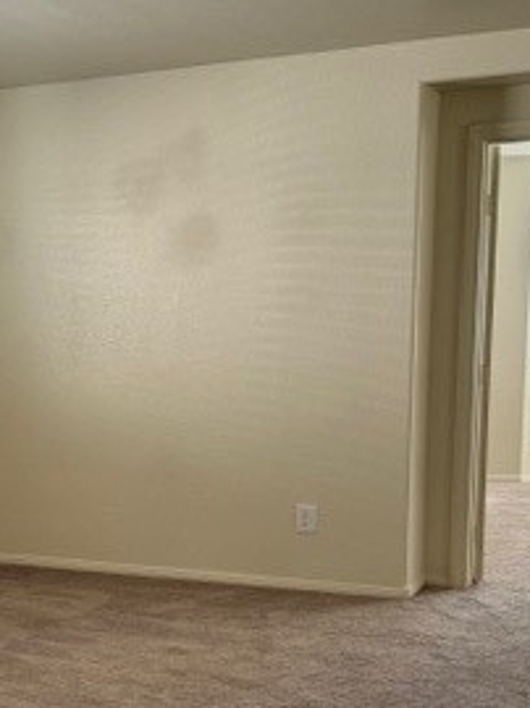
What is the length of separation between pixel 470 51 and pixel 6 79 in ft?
7.11

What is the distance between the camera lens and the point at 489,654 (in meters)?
4.45

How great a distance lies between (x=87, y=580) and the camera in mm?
5636

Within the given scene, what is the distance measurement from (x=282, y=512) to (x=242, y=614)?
2.18 ft

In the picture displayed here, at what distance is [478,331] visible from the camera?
5.47 m

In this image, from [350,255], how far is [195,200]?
81 cm

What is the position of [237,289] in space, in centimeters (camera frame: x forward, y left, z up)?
(552, 14, 29)

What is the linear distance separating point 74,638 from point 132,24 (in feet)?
8.05

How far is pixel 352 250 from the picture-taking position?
531 cm

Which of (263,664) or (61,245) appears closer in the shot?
(263,664)

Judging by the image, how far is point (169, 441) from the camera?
18.7 feet

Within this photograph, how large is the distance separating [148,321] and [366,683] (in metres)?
2.32

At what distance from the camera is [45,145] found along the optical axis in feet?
19.3

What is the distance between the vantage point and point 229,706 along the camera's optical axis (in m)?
3.77

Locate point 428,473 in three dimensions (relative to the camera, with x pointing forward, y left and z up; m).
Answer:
(5.54, -0.77, -0.57)

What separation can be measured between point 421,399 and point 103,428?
1.59 metres

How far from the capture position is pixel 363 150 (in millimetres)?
5290

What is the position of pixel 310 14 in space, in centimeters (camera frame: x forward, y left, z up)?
(466, -16, 127)

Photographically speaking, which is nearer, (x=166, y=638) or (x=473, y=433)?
(x=166, y=638)

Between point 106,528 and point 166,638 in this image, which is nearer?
point 166,638

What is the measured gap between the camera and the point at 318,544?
17.8 ft
